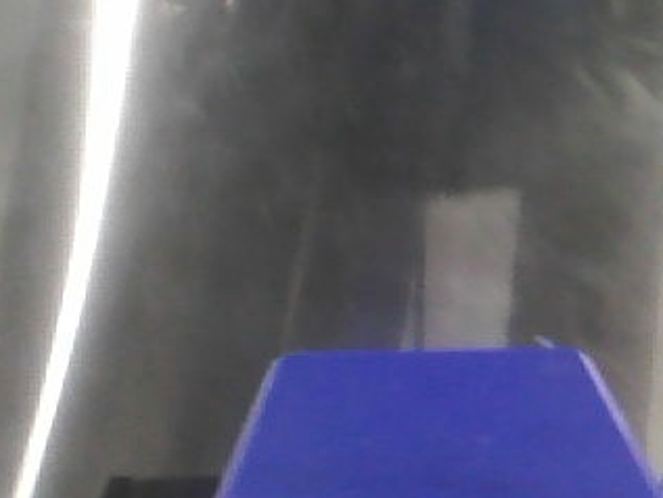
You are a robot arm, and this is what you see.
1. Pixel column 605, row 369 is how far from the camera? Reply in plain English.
Maybe 21.8cm.
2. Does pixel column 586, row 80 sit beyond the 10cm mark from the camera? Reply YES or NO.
YES
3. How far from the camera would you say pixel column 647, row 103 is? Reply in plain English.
About 21.9cm from the camera.
